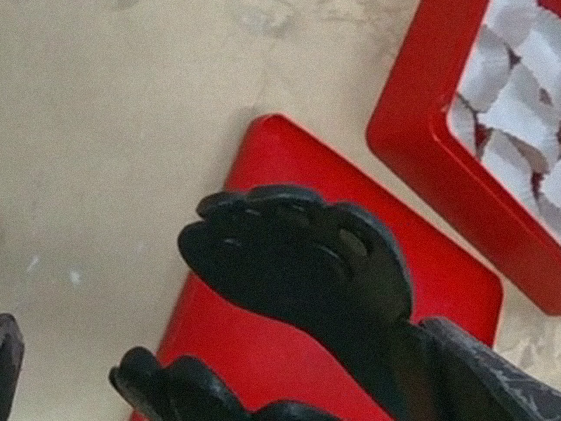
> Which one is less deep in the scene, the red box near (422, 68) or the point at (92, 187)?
The point at (92, 187).
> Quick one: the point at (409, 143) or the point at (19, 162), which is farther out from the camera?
The point at (409, 143).
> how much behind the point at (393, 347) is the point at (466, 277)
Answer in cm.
Approximately 37.8 cm.
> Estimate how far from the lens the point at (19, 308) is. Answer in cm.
Approximately 33.9 cm.
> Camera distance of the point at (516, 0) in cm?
Approximately 57.6 cm.
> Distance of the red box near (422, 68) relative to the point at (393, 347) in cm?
Approximately 35.6 cm.
